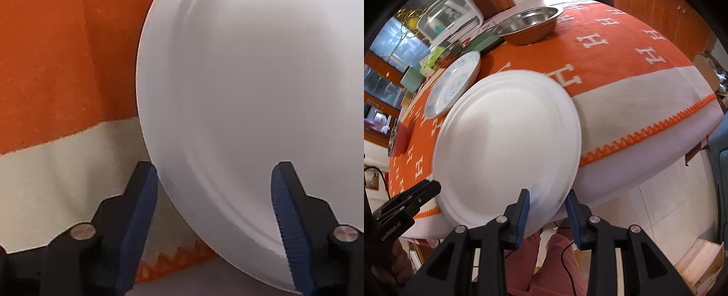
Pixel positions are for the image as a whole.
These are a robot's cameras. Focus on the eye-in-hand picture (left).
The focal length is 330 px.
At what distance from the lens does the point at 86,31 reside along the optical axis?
0.535 ft

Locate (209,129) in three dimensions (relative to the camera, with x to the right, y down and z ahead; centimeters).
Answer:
(1.3, -0.8, 15.4)

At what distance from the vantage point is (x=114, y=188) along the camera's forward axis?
6.02 inches

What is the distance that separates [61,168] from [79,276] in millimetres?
91

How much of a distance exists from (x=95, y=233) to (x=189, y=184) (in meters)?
0.063

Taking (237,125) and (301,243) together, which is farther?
(237,125)

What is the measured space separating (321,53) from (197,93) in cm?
8.0

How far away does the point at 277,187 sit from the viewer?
114 mm

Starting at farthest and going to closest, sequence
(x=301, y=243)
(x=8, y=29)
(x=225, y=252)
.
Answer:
(x=8, y=29) → (x=225, y=252) → (x=301, y=243)

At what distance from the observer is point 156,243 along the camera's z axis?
0.150m

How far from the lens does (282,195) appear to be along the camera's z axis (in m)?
0.107

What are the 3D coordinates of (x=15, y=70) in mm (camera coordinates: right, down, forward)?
(-90, -37, 156)

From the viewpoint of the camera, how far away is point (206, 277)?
151 millimetres

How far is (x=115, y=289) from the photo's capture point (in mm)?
74

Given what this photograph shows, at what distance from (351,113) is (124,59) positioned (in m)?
0.129

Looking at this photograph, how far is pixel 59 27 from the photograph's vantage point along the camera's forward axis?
16.2 centimetres

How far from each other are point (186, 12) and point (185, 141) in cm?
6.5

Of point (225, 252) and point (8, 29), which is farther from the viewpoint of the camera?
point (8, 29)

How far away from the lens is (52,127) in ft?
0.505

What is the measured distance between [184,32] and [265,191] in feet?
0.285

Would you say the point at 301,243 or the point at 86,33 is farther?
the point at 86,33

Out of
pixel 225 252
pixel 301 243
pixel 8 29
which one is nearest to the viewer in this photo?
pixel 301 243

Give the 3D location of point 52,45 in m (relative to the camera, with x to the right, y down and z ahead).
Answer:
(-0.070, -0.052, 0.160)
